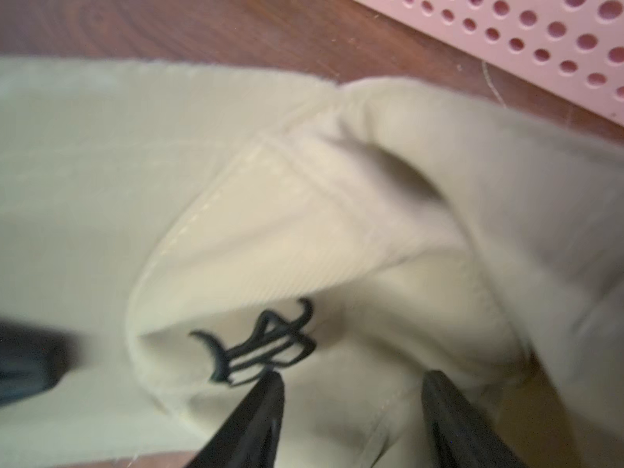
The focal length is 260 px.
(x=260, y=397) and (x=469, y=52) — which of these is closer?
(x=260, y=397)

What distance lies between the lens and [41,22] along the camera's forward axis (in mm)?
328

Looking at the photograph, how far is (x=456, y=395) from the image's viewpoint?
6.7 centimetres

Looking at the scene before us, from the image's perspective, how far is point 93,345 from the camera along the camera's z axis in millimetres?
99

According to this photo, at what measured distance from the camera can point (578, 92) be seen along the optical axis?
13.0 cm

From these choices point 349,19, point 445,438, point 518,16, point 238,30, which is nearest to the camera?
point 445,438

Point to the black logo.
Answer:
(262, 348)

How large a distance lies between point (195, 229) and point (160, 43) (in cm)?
27.1

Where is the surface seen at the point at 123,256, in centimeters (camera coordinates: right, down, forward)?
(-5.8, 0.7, 8.9)

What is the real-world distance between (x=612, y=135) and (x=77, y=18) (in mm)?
484

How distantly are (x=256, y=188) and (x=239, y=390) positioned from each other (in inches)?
3.90

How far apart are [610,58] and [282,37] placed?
215 millimetres

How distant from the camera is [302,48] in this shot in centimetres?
21.6

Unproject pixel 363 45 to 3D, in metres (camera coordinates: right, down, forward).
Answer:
(0.040, -0.134, 0.198)

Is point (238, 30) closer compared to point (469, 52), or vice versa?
point (469, 52)

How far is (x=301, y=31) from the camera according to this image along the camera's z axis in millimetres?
219

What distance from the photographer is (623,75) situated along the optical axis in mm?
111

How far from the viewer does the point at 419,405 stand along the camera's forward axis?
9.9 centimetres
